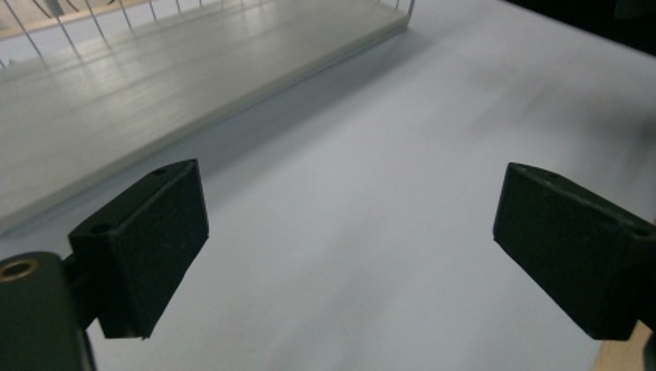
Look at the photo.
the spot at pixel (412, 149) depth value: 10.2 in
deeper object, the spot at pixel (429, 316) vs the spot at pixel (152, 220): the spot at pixel (429, 316)
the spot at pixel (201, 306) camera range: 6.8 in
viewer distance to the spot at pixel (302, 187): 8.9 in
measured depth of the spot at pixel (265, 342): 6.5 in
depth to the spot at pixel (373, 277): 7.5 in
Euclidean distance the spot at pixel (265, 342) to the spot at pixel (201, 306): 1.5 in
